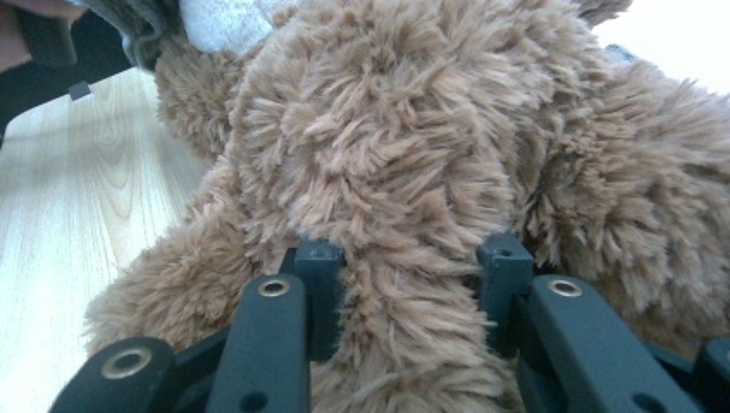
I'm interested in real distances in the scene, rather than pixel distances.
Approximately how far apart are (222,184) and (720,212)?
0.128 m

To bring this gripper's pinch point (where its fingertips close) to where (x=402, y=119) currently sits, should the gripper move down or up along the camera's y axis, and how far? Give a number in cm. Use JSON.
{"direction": "up", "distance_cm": 2.9}

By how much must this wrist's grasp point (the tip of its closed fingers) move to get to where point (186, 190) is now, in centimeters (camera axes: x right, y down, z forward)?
(-12.6, -2.0, 13.3)

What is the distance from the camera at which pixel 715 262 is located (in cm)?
8.6

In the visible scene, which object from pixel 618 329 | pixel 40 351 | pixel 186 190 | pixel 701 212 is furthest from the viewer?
pixel 186 190

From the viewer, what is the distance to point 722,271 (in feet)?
0.281

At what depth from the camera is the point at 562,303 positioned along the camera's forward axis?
0.068 meters

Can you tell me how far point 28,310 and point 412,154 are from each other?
229 millimetres

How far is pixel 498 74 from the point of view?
9.1 cm

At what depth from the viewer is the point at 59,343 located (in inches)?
7.01

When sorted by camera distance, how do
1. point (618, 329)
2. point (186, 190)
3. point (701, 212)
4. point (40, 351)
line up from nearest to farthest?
point (618, 329)
point (701, 212)
point (40, 351)
point (186, 190)

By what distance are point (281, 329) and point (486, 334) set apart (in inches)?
1.74

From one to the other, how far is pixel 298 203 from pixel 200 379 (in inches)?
1.66

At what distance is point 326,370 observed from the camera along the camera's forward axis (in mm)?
82

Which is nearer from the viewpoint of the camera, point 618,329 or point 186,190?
point 618,329

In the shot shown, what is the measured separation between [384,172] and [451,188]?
1.6cm

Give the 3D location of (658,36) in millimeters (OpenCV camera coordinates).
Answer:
(211, -122, 265)

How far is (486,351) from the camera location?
0.078 meters

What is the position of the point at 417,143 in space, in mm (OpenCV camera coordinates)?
(13, -15, 87)

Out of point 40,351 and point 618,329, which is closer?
point 618,329

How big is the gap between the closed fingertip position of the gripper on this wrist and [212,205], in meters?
0.056

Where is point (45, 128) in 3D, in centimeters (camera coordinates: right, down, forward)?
(-31.6, -7.9, 36.9)

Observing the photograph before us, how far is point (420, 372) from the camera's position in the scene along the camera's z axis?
0.075 metres

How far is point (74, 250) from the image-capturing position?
226 millimetres

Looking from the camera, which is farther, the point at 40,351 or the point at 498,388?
the point at 40,351

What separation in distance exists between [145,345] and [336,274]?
3.6 centimetres

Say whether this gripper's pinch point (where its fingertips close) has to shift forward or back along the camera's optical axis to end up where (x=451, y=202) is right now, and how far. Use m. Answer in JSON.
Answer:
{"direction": "back", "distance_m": 0.026}
